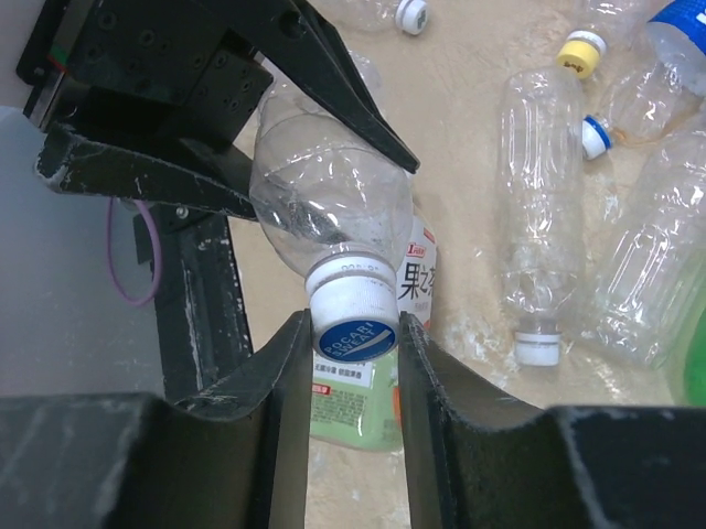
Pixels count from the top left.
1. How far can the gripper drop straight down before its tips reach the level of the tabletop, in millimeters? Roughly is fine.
226 millimeters
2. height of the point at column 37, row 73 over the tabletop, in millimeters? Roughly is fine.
296 millimeters
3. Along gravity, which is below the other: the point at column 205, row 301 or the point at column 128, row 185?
the point at column 205, row 301
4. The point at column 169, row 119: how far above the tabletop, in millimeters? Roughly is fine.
253 millimeters
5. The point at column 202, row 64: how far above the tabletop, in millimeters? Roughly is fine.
258 millimeters
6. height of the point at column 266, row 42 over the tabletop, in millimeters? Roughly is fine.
266 millimeters
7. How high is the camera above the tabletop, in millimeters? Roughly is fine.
365 millimeters
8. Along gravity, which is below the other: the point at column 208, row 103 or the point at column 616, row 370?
the point at column 616, row 370
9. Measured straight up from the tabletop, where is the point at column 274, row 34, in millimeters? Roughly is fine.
266 millimeters
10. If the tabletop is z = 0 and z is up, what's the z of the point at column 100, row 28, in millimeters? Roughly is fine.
297 millimeters
